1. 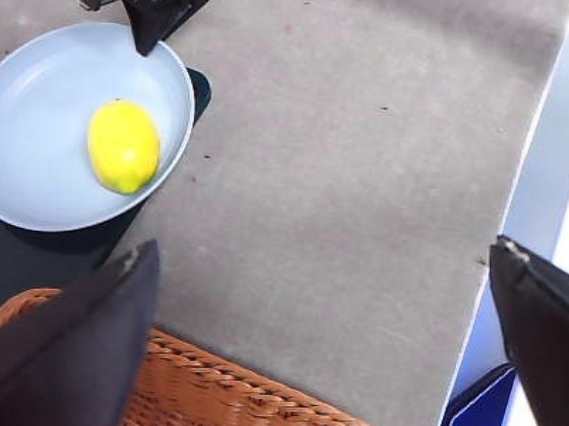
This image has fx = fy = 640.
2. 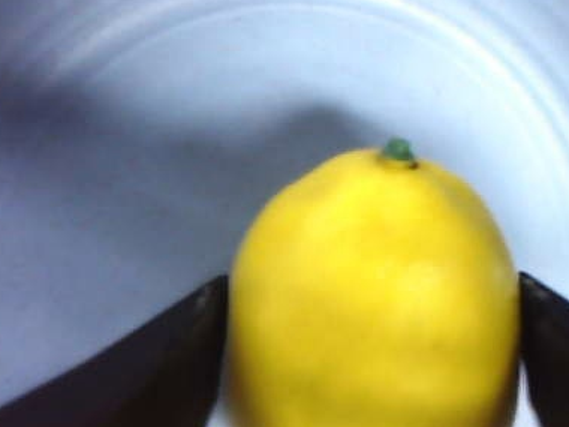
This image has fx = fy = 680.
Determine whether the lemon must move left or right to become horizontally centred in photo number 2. left
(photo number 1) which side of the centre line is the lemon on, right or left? left
